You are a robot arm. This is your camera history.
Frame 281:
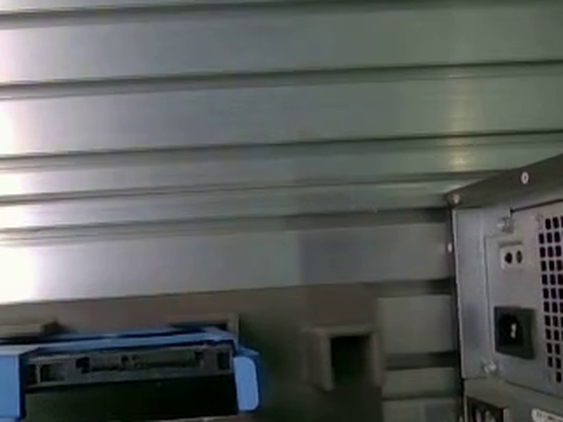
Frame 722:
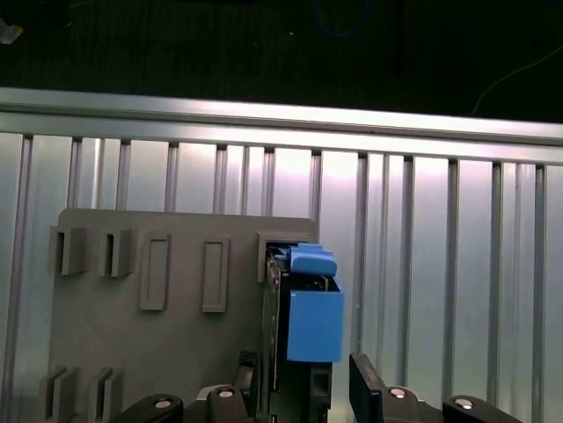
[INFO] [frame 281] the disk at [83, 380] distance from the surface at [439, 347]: 9.2 inches
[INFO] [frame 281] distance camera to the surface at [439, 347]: 15.3 inches
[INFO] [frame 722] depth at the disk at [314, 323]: 5.1 inches
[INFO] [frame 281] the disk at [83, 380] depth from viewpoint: 8.2 inches
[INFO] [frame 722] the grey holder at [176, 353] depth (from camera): 10.7 inches
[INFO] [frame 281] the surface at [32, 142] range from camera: 14.4 inches
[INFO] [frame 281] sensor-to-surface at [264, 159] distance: 15.2 inches
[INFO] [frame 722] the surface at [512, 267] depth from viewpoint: 11.7 inches
